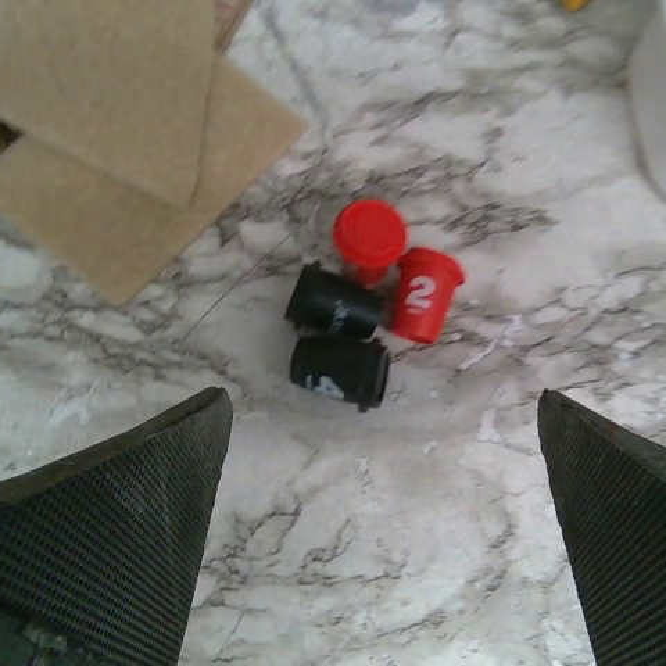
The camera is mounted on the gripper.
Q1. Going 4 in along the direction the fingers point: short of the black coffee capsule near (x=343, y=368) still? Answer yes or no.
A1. No.

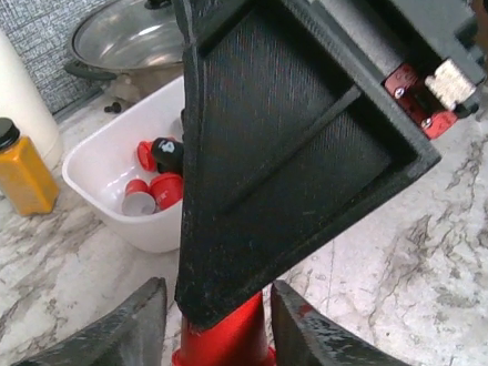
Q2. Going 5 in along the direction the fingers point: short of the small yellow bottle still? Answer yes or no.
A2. Yes.

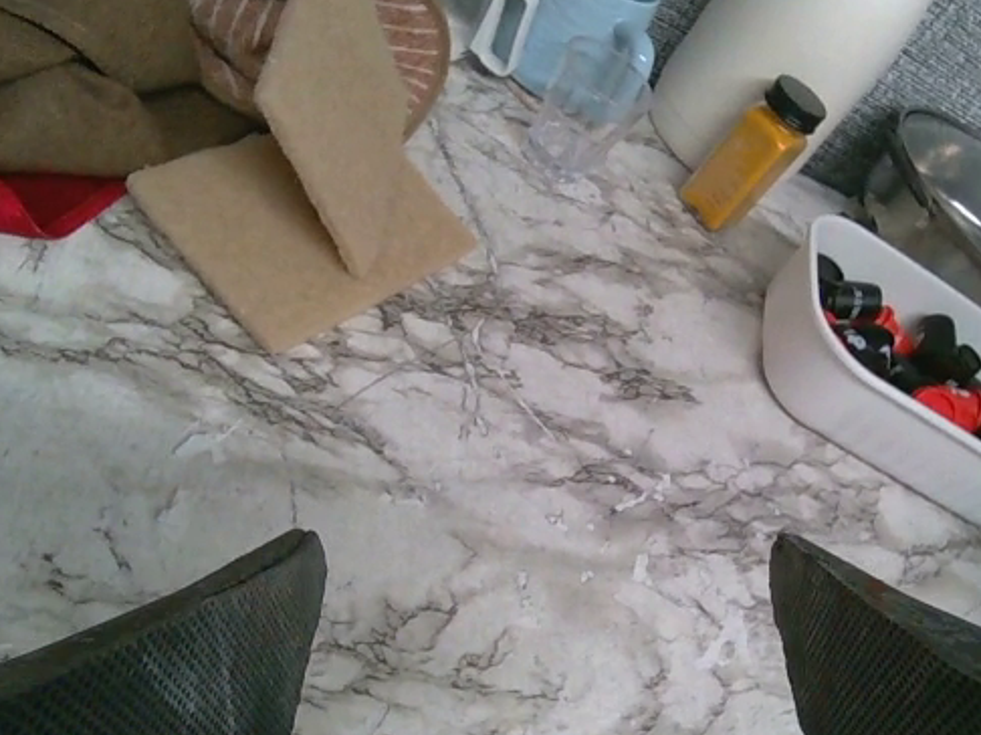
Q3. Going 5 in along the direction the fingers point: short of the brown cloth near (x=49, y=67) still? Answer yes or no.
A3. Yes.

